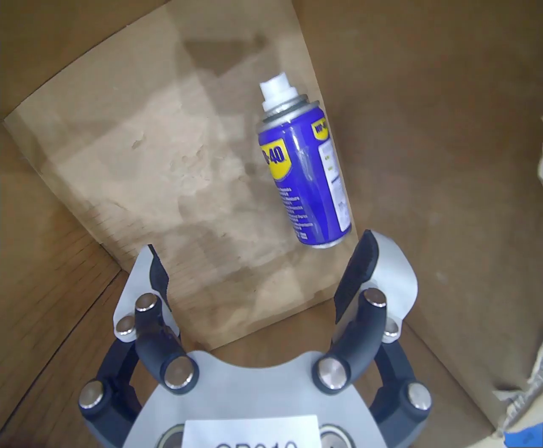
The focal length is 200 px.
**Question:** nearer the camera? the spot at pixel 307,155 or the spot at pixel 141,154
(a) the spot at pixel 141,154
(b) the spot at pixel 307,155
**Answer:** (b)

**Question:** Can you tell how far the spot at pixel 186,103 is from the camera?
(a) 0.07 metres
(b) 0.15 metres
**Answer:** (b)

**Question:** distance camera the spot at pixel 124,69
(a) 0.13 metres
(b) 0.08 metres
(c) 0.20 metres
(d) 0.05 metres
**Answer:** (a)

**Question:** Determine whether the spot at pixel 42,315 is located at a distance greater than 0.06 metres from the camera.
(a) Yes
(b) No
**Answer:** (a)

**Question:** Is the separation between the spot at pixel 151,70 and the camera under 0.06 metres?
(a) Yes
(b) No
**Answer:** (b)

